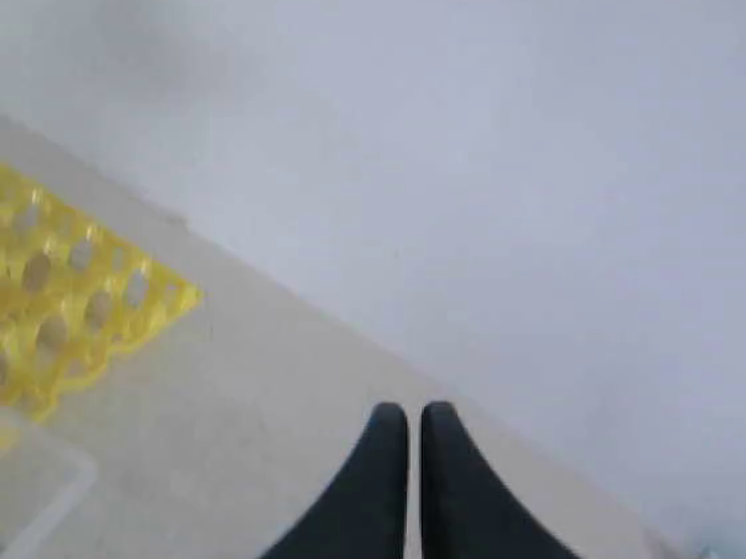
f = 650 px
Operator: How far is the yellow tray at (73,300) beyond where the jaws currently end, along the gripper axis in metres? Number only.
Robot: 0.317
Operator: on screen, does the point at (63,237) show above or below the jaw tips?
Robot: above
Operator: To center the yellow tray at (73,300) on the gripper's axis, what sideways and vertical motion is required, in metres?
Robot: 0.234 left / 0.104 down
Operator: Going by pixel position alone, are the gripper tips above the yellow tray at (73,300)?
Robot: no
